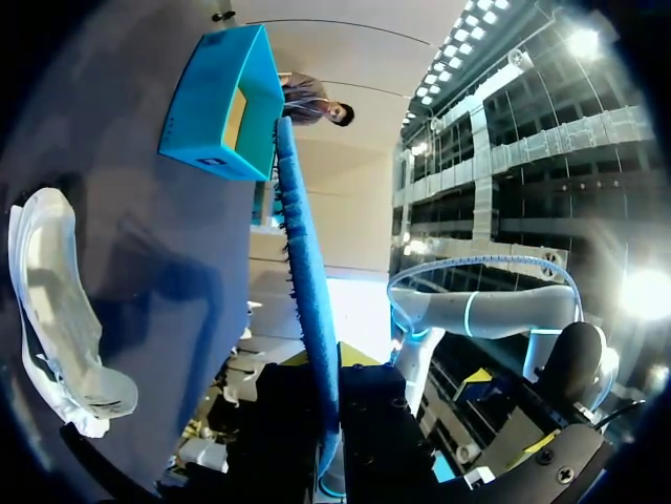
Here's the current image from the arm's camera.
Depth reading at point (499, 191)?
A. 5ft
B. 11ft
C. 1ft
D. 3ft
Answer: B.
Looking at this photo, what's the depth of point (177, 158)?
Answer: 1ft
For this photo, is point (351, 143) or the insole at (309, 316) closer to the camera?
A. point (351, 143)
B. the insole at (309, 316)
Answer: B.
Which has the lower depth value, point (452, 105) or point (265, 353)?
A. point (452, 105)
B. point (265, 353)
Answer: B.
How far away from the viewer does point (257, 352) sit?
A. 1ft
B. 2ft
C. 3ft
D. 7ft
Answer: D.
